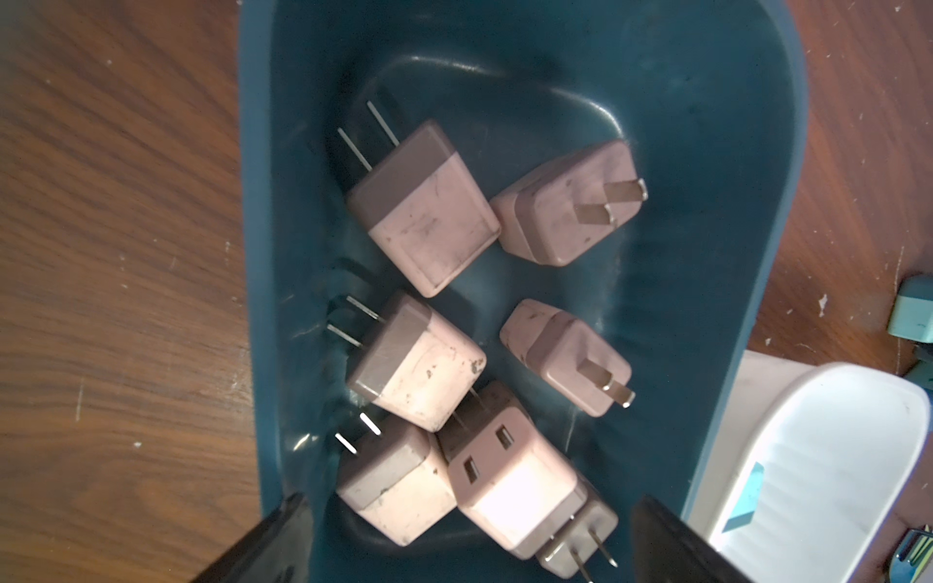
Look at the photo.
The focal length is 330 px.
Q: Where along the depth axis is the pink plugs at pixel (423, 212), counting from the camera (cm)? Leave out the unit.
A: 11.2
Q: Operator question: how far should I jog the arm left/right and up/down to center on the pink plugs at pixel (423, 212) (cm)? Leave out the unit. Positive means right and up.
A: (-1.4, +6.2)
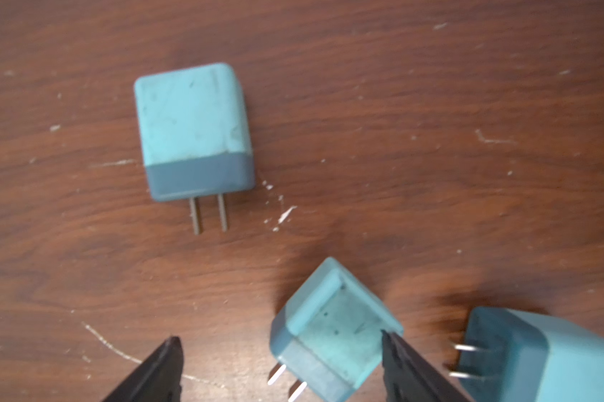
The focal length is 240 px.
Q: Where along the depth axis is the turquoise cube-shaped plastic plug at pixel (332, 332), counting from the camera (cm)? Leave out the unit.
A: 10.1
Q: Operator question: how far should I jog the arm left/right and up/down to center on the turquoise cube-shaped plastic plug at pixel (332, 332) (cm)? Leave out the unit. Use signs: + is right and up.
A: (+2.2, +0.1)
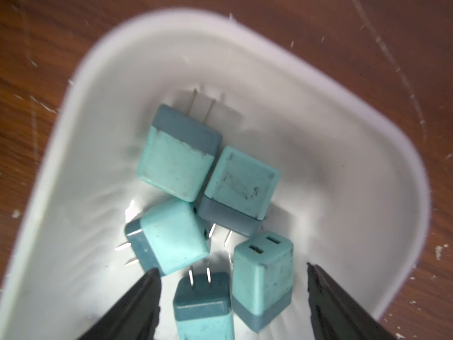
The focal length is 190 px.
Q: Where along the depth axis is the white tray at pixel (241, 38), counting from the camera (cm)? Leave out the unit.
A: 7.1
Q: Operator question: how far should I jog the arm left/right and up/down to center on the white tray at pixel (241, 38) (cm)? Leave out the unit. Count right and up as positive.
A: (+0.2, +9.7)
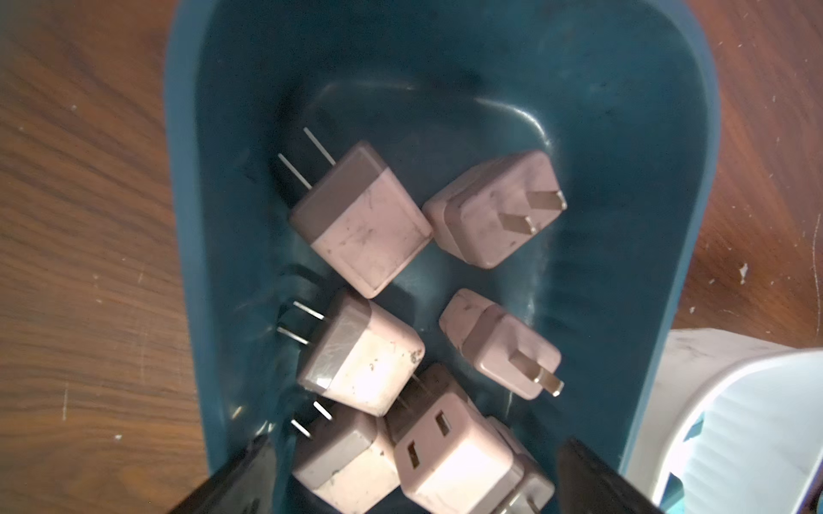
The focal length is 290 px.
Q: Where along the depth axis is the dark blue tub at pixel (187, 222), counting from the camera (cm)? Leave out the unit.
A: 6.2
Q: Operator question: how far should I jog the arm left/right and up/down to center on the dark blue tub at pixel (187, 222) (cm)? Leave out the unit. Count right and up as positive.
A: (-4.8, +6.8)
